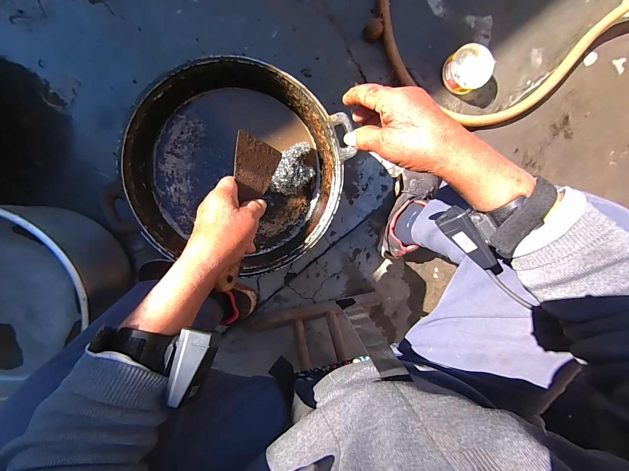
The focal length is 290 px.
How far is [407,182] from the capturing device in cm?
69.9

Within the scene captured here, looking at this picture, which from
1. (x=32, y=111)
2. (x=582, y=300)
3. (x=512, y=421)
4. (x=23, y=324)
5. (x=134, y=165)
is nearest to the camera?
(x=512, y=421)

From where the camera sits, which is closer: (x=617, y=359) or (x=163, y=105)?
(x=617, y=359)

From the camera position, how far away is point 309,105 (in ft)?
1.79

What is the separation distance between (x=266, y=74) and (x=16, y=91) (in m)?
0.57

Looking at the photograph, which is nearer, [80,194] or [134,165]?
[134,165]

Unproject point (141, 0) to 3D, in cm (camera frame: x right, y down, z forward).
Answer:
(-39.1, -53.1, 65.0)

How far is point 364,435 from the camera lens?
0.22 metres

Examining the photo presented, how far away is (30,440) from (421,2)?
1.03 metres

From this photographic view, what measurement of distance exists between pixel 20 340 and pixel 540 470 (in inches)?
32.26

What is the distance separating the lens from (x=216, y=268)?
29.7 cm

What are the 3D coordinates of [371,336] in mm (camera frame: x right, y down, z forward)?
(82, 144, 410)

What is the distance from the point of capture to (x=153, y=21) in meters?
0.66

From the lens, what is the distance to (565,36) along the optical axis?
0.80m

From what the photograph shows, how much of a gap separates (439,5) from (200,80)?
0.65 metres

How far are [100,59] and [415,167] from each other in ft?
2.52

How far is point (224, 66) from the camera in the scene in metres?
0.51

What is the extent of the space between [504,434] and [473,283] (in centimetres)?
23.6

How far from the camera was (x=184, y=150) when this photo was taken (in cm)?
56.8

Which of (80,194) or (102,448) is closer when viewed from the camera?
(102,448)

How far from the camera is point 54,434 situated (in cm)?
21.1

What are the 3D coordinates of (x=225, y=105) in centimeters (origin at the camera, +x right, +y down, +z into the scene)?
(-17.4, -25.5, 56.5)

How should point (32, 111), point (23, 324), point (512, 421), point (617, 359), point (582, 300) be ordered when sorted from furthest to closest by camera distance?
point (32, 111), point (23, 324), point (582, 300), point (617, 359), point (512, 421)
